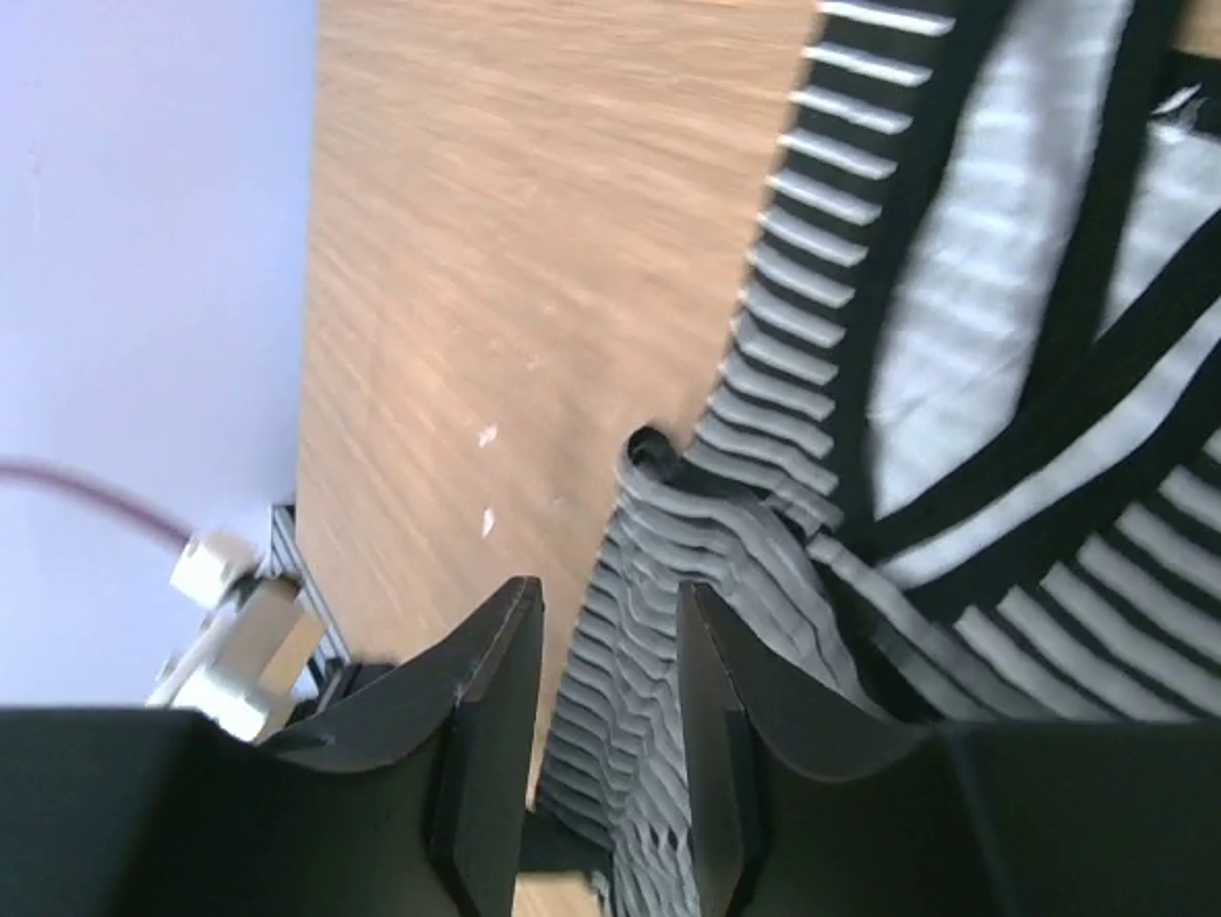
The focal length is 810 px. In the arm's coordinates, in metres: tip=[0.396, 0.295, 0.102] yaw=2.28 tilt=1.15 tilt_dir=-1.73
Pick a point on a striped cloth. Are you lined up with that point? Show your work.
Striped cloth: at (1027, 543)
Spot straight below the gripper: (901, 549)
Offset right in the image: about 0.031 m
Offset up in the image: about 0.006 m
Image right, in the arm's axes = (cos(yaw), sin(yaw)) = (cos(2.28), sin(2.28)) = (-0.651, 0.759)
Image up, in the arm's axes = (-sin(yaw), cos(yaw)) = (-0.759, -0.651)
Move = offset right * image right + offset up * image up = 0.031 * (-0.651, 0.759) + 0.006 * (-0.759, -0.651) = (-0.025, 0.020) m
Target = tip + move = (0.396, 0.295) + (-0.025, 0.020) = (0.371, 0.315) m
Length of the move = sqrt((-0.025)^2 + 0.020^2) = 0.032 m
Lined up (within 0.02 m)? 0.032 >= 0.02, so no
